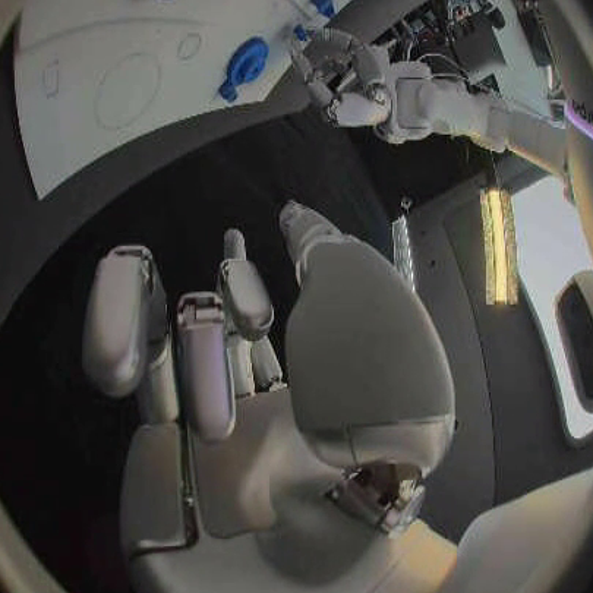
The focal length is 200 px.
Are the camera and point x=434, y=276 separated by more than 100 centimetres?
yep

how far apart point x=169, y=82 and point x=415, y=283
No need to be exact.
257 centimetres

Distance of point x=133, y=110 relative to point x=199, y=87? No need to be exact.
8 centimetres

